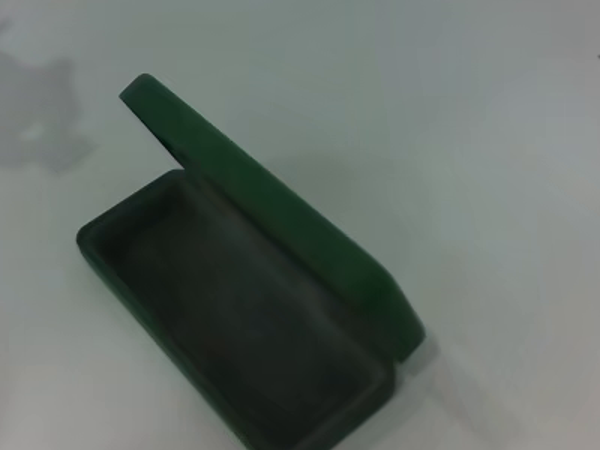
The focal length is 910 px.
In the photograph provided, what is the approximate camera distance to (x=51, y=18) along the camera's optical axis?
55.1 cm

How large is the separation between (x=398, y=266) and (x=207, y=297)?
0.087 meters

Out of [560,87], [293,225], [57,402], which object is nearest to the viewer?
[293,225]

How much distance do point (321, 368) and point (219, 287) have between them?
64mm

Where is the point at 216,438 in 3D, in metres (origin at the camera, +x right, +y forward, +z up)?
(-0.034, 0.375, -0.088)

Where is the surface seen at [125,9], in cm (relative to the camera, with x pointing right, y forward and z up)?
(-10.6, 54.7, 13.1)

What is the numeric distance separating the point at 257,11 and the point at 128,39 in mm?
78

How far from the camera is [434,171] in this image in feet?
1.442

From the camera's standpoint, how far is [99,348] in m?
0.408

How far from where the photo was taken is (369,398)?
14.46 inches

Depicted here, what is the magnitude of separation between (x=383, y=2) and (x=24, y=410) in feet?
0.960

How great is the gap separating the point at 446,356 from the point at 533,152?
11.7 centimetres

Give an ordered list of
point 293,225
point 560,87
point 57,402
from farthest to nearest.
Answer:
1. point 560,87
2. point 57,402
3. point 293,225

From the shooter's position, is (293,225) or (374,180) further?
(374,180)

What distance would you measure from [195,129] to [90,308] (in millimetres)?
114

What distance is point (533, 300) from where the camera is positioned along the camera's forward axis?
15.44 inches

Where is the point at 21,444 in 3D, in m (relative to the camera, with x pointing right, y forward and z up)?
(-0.118, 0.383, -0.093)

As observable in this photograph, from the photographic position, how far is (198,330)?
39.8 centimetres

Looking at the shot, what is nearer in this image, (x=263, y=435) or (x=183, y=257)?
(x=263, y=435)

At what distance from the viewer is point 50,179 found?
18.63 inches

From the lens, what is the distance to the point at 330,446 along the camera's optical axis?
0.364 meters

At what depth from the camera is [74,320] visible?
0.419 meters

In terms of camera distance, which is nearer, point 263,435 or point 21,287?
point 263,435
